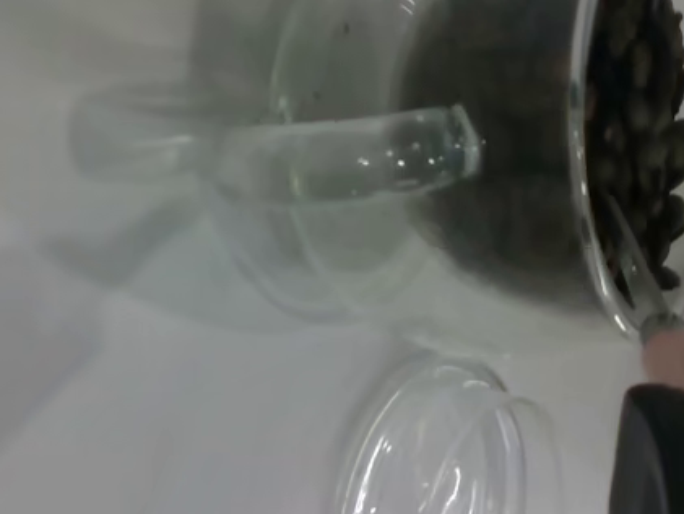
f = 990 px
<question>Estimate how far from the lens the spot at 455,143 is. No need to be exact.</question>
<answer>~6 in</answer>
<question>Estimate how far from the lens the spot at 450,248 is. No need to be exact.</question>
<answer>~8 in</answer>
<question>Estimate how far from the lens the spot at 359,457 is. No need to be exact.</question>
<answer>~10 in</answer>
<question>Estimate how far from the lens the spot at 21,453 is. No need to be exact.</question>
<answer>~7 in</answer>
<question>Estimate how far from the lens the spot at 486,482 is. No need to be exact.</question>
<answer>~12 in</answer>
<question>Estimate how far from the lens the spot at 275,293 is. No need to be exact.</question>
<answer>~9 in</answer>
